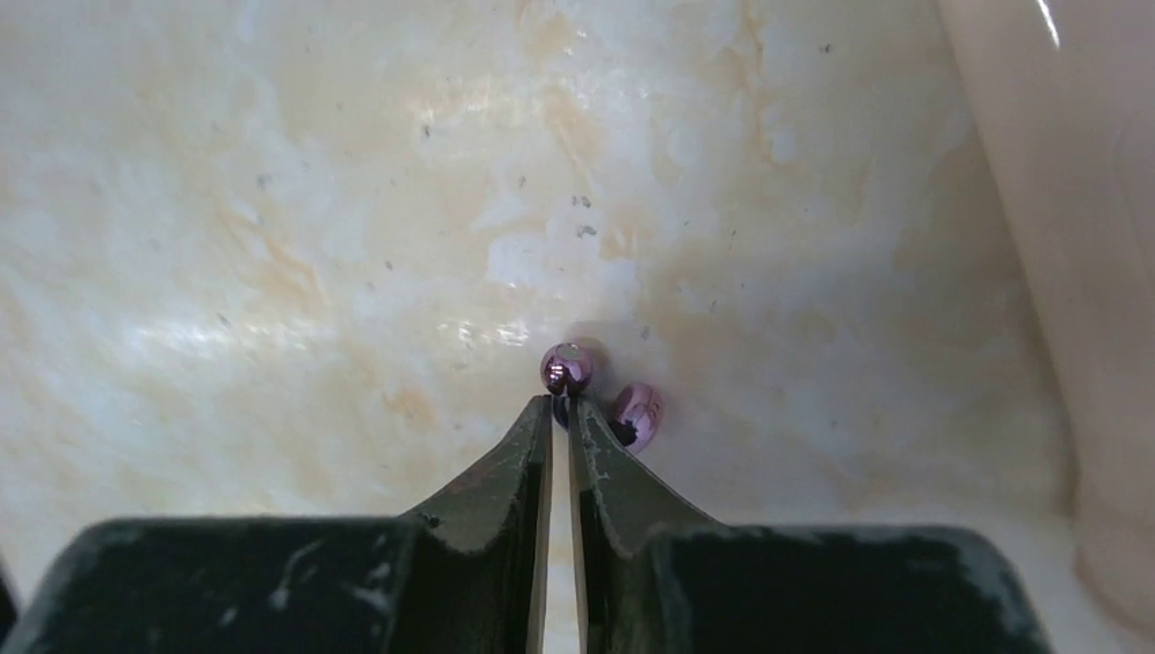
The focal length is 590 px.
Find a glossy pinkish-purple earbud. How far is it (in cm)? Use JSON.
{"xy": [568, 365], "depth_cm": 14.5}
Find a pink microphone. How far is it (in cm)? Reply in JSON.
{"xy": [1076, 273], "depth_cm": 9.4}
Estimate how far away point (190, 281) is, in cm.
17.3
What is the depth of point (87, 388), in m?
0.199
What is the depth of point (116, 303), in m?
0.183
